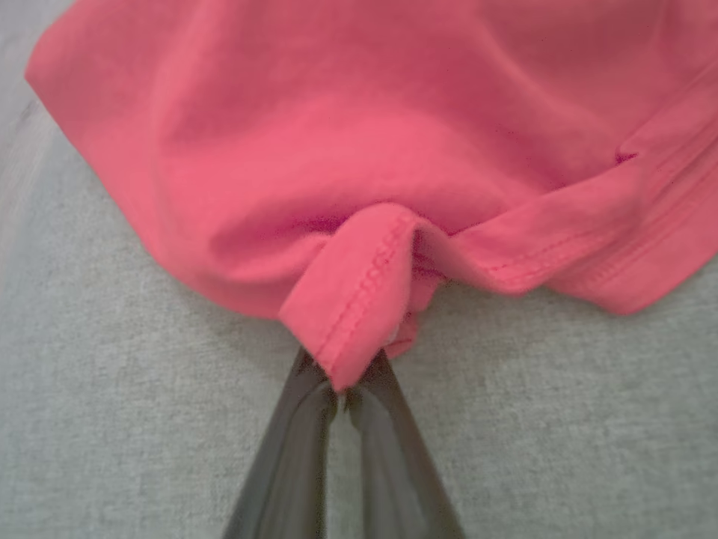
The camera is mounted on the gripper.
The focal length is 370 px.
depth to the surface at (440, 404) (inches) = 3.7
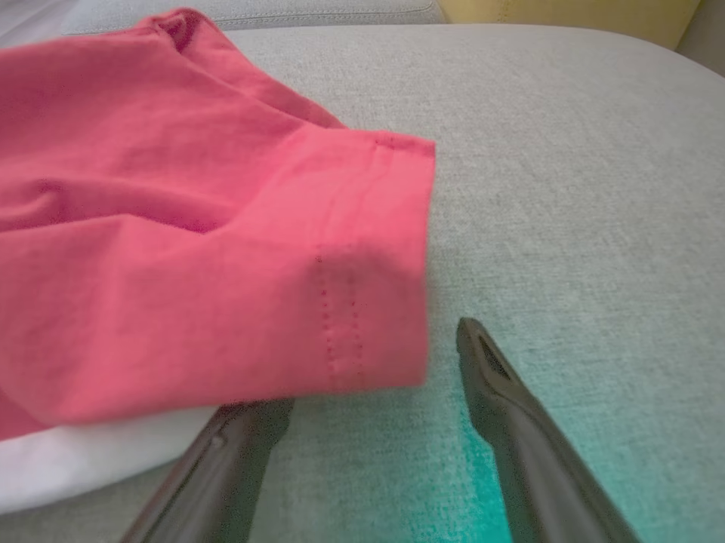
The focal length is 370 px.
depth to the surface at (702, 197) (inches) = 6.1
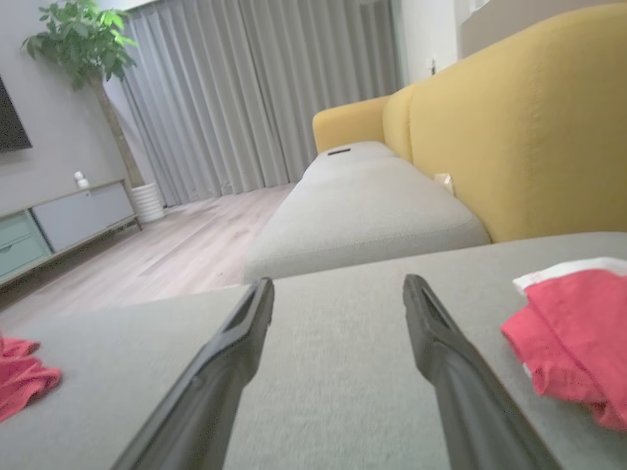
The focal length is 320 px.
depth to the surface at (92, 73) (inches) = 124.1
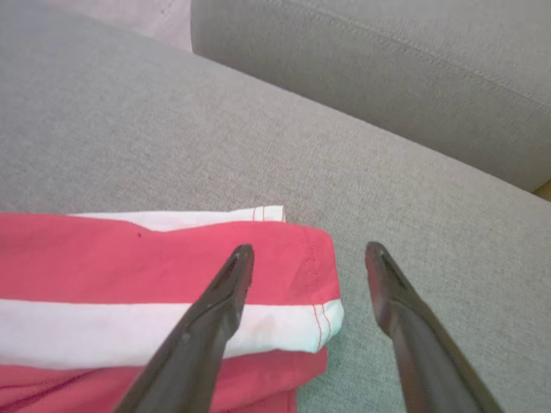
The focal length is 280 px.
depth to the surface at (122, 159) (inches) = 8.2
